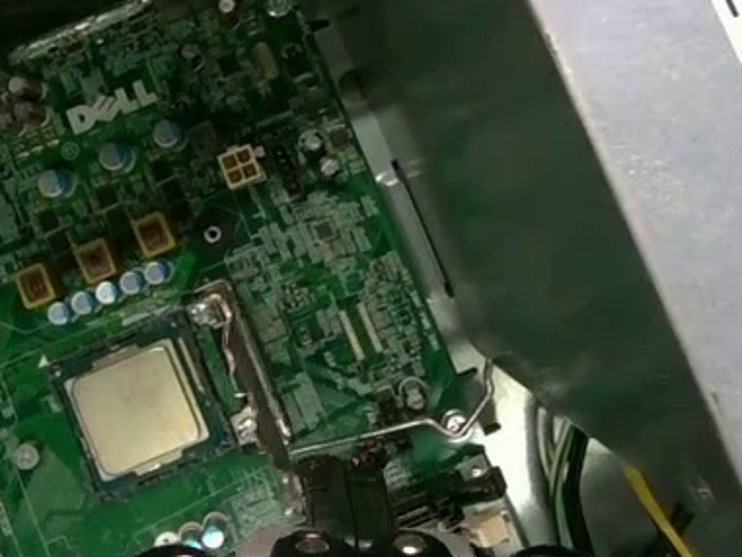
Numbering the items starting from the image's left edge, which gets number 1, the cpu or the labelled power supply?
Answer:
The cpu
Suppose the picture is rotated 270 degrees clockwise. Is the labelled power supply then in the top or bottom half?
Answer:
Top
